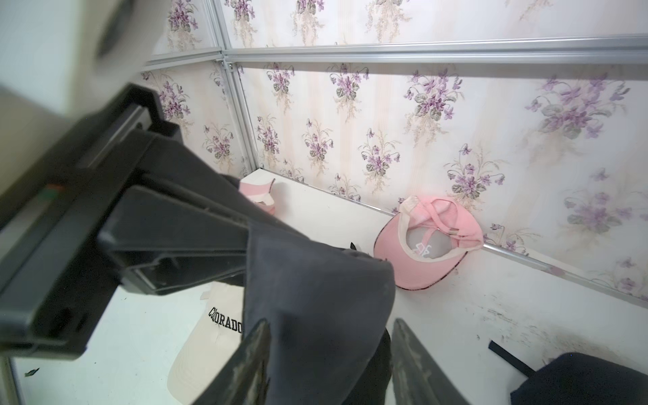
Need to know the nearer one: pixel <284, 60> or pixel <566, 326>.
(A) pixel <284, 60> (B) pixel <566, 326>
(B)
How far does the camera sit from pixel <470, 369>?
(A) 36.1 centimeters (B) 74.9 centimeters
(A)
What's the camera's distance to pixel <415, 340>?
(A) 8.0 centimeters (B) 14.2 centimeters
(A)
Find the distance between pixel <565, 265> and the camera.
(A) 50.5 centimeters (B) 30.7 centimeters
(A)
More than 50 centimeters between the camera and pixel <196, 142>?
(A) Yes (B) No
(A)
